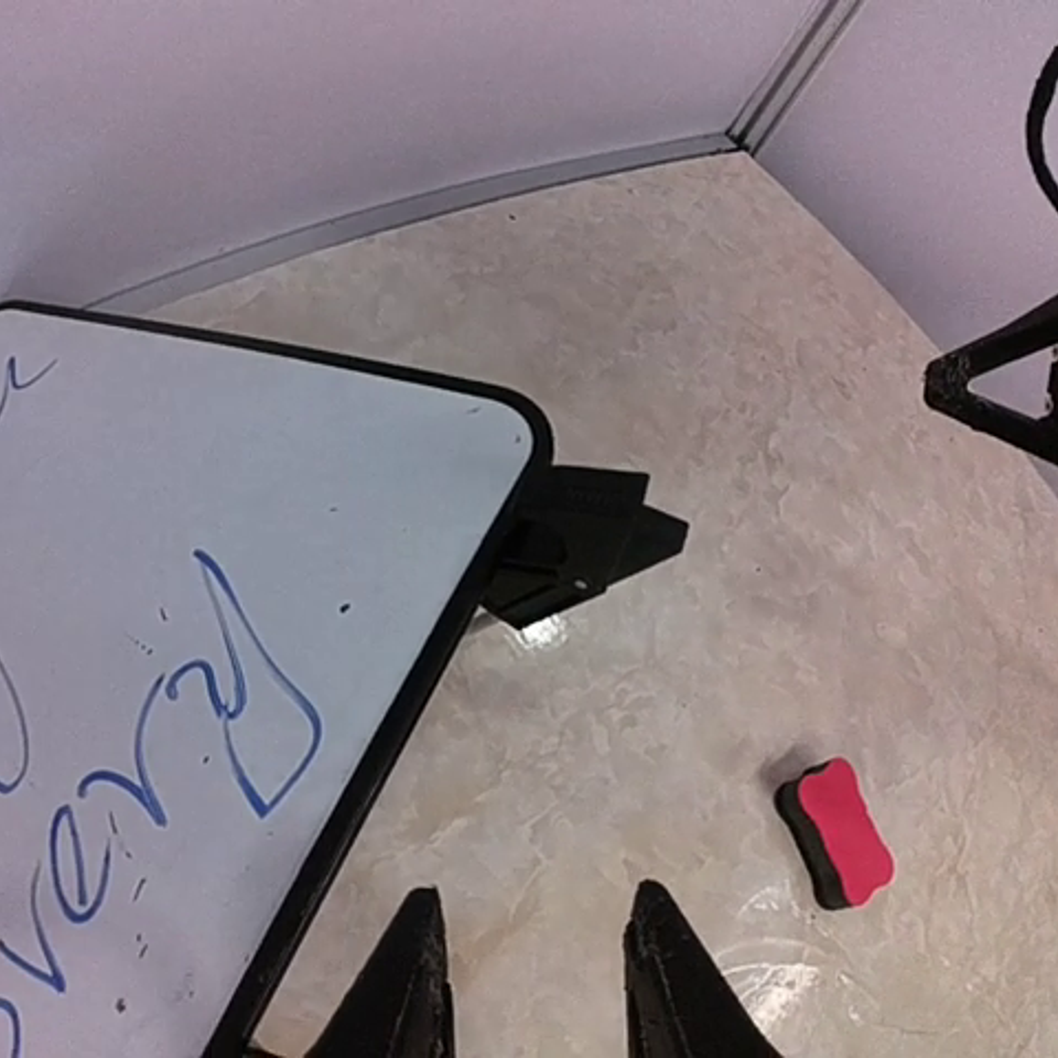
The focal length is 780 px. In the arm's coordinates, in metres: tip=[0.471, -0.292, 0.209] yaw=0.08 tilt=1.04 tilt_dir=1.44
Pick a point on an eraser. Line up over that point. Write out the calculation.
Eraser: at (849, 865)
Spot straight below the gripper: (352, 938)
Error right in the picture ~ 0.221 m
Error up in the picture ~ 0.025 m
Picture right, in the arm's axes = (cos(yaw), sin(yaw)) = (cos(0.08), sin(0.08)) = (0.997, 0.080)
Picture up, in the arm's axes = (-sin(yaw), cos(yaw)) = (-0.080, 0.997)
Move = error right * picture right + error up * picture up = 0.221 * (0.997, 0.080) + 0.025 * (-0.080, 0.997) = (0.218, 0.043) m
Goal = tip + move = (0.471, -0.292) + (0.218, 0.043) = (0.689, -0.249) m
Length of the move = sqrt(0.218**2 + 0.043**2) = 0.222 m
Lined up already (within 0.02 m)? 0.222 >= 0.02, so no
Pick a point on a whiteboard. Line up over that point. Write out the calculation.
Whiteboard: at (144, 571)
Spot straight below the gripper: (352, 938)
Error right in the picture ~ -0.076 m
Error up in the picture ~ 0.088 m
Picture right, in the arm's axes = (cos(yaw), sin(yaw)) = (cos(0.08), sin(0.08)) = (0.997, 0.080)
Picture up, in the arm's axes = (-sin(yaw), cos(yaw)) = (-0.080, 0.997)
Move = error right * picture right + error up * picture up = -0.076 * (0.997, 0.080) + 0.088 * (-0.080, 0.997) = (-0.083, 0.082) m
Goal = tip + move = (0.471, -0.292) + (-0.083, 0.082) = (0.388, -0.210) m
Length of the move = sqrt((-0.083)**2 + 0.082**2) = 0.117 m
Lined up already (within 0.02 m)? 0.117 >= 0.02, so no
